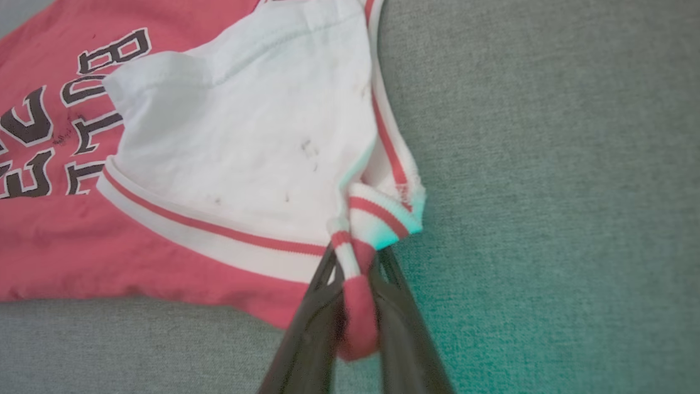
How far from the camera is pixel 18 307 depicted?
0.173 meters

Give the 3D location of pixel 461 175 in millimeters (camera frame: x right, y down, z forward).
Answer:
(43, -8, 120)

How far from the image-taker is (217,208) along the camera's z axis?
128mm

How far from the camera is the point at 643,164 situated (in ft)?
0.343

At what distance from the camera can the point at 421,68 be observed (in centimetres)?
13.5

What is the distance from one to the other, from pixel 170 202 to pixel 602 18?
0.627ft

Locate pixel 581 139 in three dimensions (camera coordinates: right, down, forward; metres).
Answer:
(0.084, -0.021, 0.112)

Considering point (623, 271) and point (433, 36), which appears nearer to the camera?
point (623, 271)

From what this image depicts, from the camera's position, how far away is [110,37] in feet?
0.656

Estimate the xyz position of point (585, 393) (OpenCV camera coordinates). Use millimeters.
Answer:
(79, 66, 95)

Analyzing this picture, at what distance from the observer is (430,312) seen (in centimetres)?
11.3

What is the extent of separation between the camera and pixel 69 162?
0.578 feet

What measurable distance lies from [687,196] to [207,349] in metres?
0.195

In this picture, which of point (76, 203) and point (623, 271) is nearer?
point (623, 271)

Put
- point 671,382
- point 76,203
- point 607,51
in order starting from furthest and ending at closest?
point 76,203 > point 607,51 > point 671,382

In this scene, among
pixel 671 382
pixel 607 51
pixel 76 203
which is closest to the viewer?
pixel 671 382

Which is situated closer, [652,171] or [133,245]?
[652,171]

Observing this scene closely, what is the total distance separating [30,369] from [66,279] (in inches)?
3.07

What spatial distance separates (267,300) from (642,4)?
0.185 m

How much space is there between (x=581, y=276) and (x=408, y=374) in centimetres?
8.2

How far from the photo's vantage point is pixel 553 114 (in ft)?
0.381

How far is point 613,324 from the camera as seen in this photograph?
9.7 cm

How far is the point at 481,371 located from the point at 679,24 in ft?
0.490
